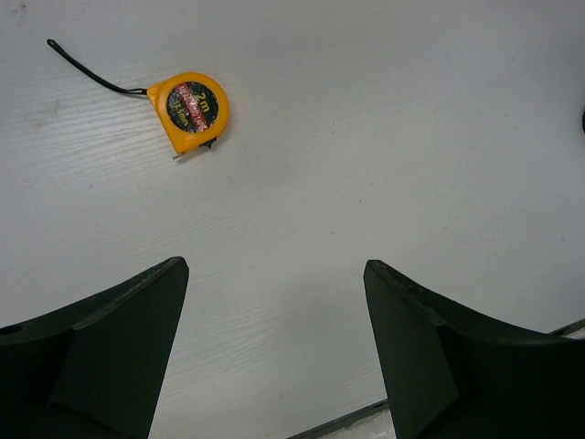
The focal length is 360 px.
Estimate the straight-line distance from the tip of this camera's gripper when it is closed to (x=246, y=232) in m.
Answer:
0.166

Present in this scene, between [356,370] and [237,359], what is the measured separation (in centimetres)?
11.4

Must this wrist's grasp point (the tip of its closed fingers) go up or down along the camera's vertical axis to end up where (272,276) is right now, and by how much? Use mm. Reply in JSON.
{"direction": "down", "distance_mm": 29}

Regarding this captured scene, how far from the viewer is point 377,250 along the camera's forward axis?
335mm

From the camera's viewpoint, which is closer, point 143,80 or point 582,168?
point 143,80

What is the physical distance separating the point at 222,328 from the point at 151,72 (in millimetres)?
223

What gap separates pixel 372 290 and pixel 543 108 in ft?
1.151

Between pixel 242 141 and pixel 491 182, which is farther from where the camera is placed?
pixel 491 182

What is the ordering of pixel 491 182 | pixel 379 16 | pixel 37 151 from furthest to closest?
pixel 491 182, pixel 379 16, pixel 37 151

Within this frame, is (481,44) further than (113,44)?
Yes

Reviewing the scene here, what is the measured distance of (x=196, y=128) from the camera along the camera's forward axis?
0.924ft

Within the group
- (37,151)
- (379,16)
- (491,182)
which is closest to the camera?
(37,151)

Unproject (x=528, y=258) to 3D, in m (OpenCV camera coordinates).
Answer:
(0.249, 0.035, 0.367)

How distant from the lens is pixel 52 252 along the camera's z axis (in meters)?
0.283

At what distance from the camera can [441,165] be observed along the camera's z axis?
34.3 cm

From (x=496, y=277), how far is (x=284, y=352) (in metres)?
0.227

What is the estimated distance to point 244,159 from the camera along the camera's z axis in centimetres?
30.8

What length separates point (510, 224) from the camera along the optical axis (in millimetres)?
361

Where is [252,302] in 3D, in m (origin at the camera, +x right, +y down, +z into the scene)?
(-0.032, 0.068, 0.316)

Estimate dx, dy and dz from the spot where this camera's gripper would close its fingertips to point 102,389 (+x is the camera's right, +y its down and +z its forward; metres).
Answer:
(-0.039, 0.022, -0.065)

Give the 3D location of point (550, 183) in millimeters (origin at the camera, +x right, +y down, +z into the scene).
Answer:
(273, -43, 367)

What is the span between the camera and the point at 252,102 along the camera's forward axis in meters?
0.307

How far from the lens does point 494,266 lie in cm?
36.0

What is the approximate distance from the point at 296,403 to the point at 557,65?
0.425 meters

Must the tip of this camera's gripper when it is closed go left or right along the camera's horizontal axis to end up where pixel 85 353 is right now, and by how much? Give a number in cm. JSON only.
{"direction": "left", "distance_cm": 3.9}

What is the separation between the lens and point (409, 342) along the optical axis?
3.85 inches

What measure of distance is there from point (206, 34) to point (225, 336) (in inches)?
10.16
